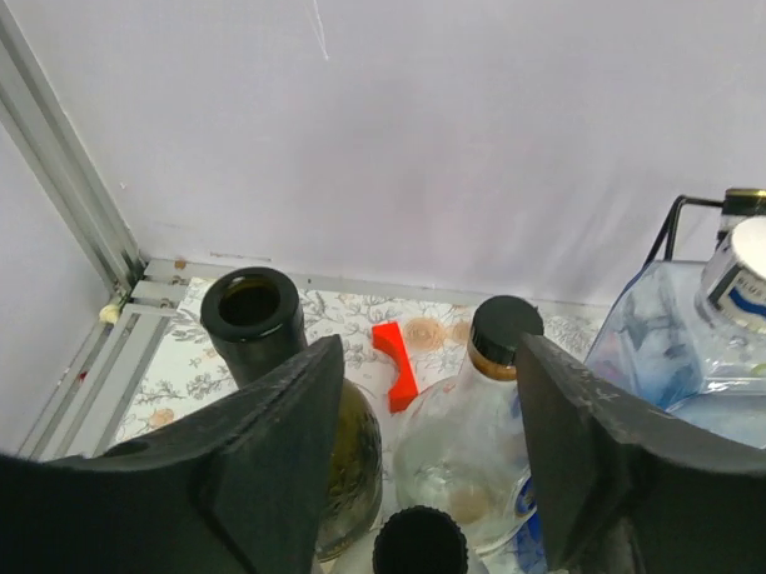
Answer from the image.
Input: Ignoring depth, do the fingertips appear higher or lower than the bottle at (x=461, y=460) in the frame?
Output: higher
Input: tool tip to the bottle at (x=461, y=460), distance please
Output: 133 mm
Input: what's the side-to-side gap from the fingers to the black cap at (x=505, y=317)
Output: right: 29 mm
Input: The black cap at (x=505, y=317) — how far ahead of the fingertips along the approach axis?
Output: 43 mm
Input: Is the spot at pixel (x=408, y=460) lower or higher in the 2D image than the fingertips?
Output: lower
